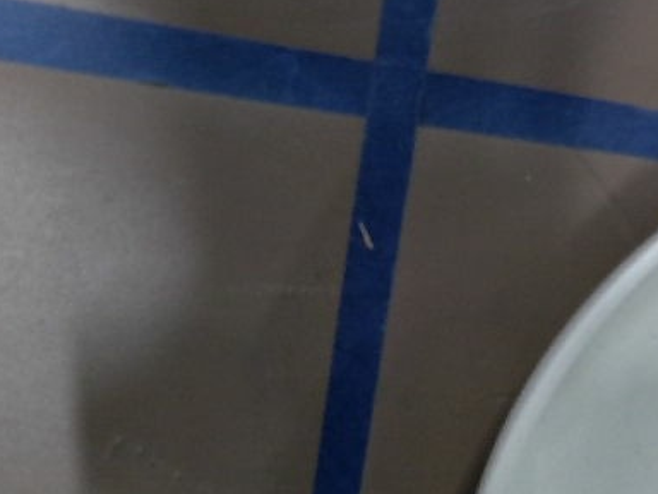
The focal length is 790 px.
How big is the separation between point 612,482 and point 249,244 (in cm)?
9.9

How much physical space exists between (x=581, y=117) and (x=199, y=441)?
0.335 ft

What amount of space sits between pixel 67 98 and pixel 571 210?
100mm

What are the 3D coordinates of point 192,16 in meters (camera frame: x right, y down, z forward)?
(-0.024, -0.040, 0.146)

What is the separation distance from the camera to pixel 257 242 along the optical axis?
0.15m

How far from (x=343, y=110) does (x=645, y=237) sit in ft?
0.24

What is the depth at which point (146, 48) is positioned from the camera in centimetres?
14.6

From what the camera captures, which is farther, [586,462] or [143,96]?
[586,462]

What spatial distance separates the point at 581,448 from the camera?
0.17 metres

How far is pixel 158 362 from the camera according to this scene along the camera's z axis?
0.16 metres

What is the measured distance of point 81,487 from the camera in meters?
0.16

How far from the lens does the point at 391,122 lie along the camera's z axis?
15.6 centimetres

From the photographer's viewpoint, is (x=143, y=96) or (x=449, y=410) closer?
(x=143, y=96)

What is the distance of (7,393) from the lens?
152 millimetres

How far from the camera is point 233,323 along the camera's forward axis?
0.16 meters

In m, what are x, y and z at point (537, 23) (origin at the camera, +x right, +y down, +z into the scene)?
(0.041, -0.044, 0.157)

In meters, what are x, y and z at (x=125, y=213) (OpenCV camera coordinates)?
(-0.037, -0.006, 0.150)

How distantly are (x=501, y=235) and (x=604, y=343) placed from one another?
0.03 meters

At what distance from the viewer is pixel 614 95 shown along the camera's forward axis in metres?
0.16
